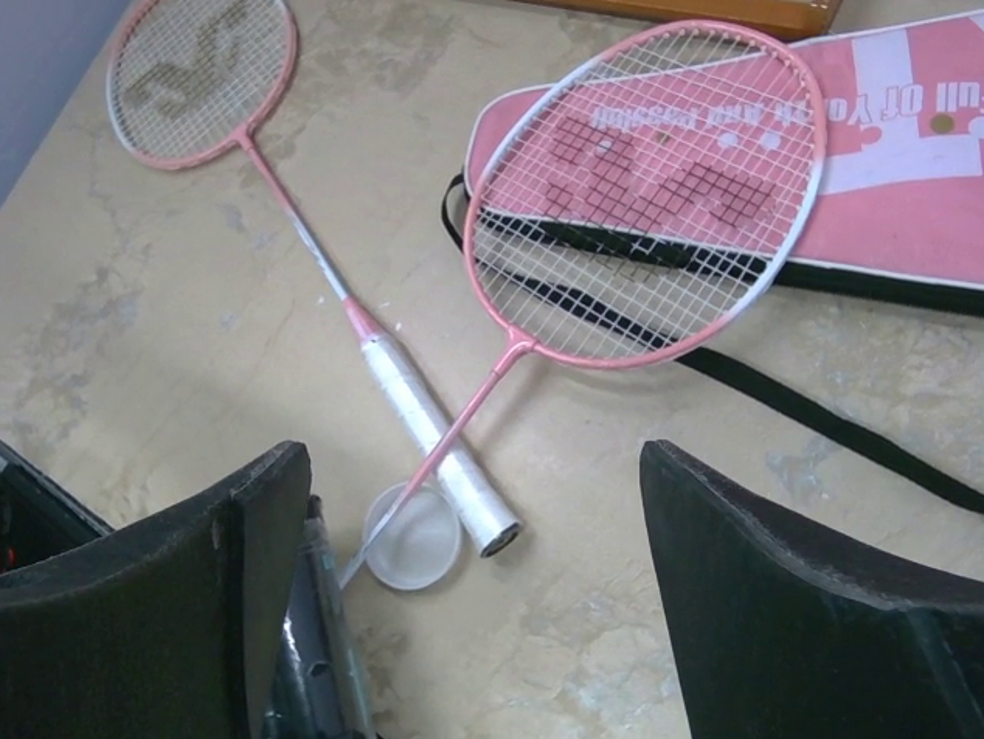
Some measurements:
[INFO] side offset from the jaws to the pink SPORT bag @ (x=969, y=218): 25.4 cm right.
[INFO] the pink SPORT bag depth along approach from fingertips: 20.1 cm.
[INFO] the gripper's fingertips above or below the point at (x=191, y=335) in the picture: Below.
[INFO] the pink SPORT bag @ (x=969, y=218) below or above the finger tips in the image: Above.
